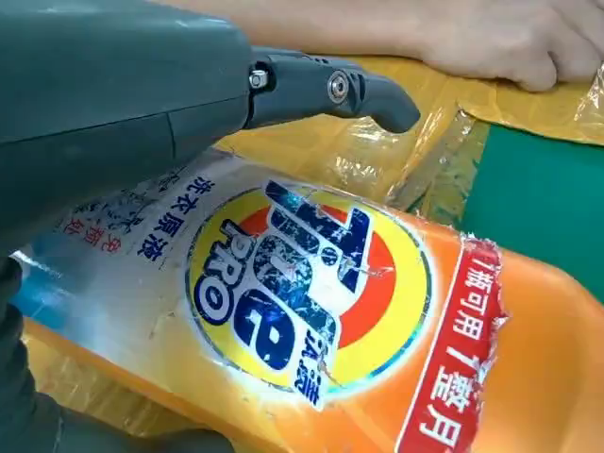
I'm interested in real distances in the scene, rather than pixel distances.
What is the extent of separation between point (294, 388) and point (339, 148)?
0.141 m

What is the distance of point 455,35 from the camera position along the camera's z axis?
0.747 ft

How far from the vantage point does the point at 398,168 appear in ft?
0.640

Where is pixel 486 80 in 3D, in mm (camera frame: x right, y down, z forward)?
(107, -85, 234)

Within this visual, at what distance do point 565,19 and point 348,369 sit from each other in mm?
220

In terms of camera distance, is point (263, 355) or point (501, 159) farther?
point (501, 159)

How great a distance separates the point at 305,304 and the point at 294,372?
0.050 feet

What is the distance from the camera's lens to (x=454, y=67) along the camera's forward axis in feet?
0.766

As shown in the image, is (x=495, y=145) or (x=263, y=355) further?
(x=495, y=145)

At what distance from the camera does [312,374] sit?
9.0cm

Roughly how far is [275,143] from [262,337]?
140mm

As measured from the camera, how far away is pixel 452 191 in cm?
18.4

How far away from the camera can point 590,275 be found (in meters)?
0.148

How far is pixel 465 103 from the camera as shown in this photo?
0.729 ft

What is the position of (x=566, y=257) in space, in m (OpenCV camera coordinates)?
(0.101, 0.012, 0.154)

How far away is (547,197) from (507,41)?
0.094 meters

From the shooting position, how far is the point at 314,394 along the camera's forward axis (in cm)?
8.9

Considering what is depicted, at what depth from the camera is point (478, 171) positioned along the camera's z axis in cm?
19.1

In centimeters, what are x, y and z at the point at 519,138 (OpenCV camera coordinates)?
(11.1, -4.5, 20.5)

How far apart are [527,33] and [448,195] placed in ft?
0.343

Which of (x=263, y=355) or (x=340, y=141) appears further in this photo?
(x=340, y=141)
